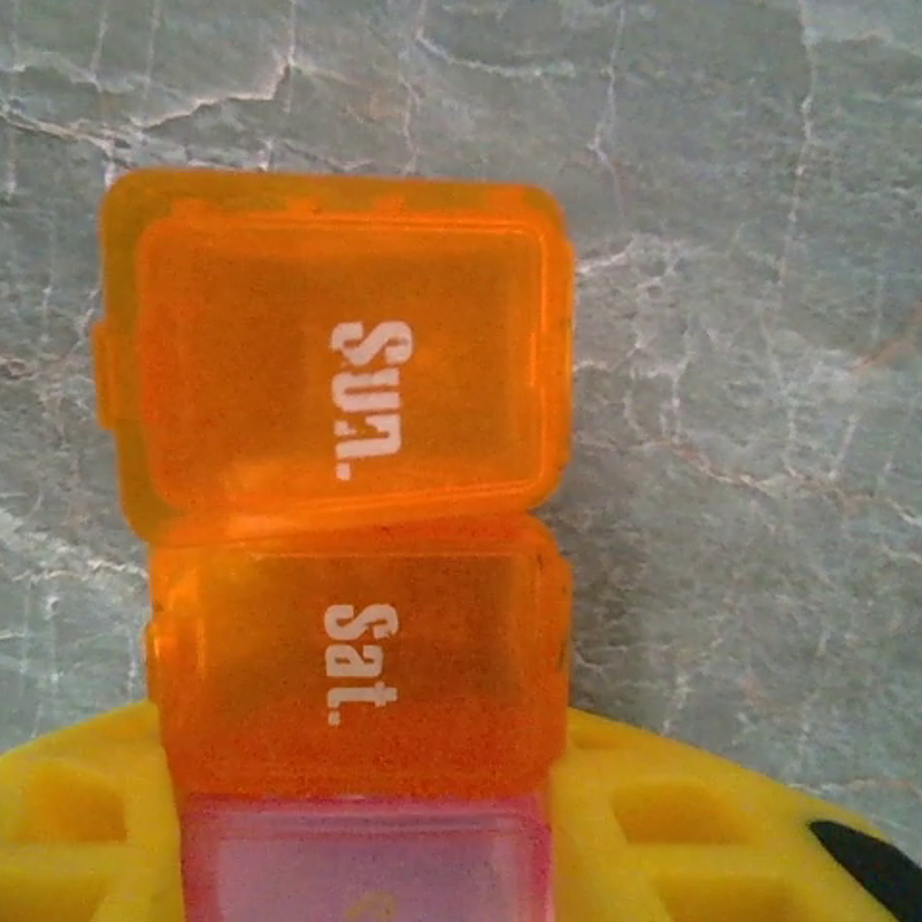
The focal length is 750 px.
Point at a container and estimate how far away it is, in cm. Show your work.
Position in the image: (335, 634)
Edge pixels: (148, 655), (567, 655)
Size in pixels = 567 - 148 = 419 px
True size ≈ 4.0 cm
Depth = focal length * true size / size in pixels = 750 * 4.0 / 419 = 7.2 cm
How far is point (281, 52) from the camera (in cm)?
8.6
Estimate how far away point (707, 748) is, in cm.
9.7
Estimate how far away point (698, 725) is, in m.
0.097
